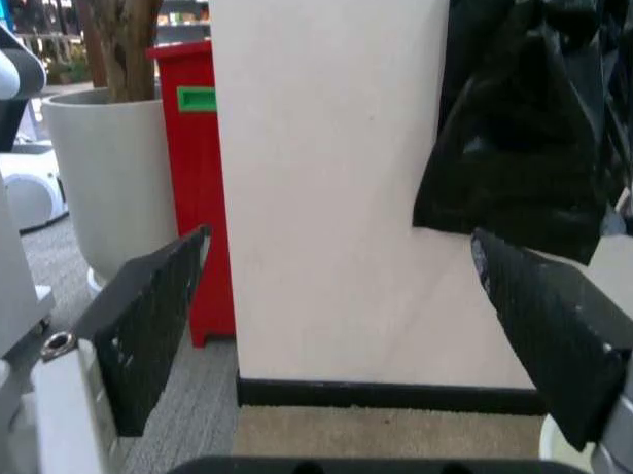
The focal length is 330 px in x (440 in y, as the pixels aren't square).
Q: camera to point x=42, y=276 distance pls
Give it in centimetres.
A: 119.0 centimetres.
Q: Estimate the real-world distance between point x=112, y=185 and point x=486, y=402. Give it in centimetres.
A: 95.7 centimetres.
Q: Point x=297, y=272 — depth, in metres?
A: 0.677 metres.
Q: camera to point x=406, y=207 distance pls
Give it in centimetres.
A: 62.5 centimetres.
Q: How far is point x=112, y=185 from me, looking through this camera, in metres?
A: 0.802 metres.
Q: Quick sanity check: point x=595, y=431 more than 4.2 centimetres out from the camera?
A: Yes.
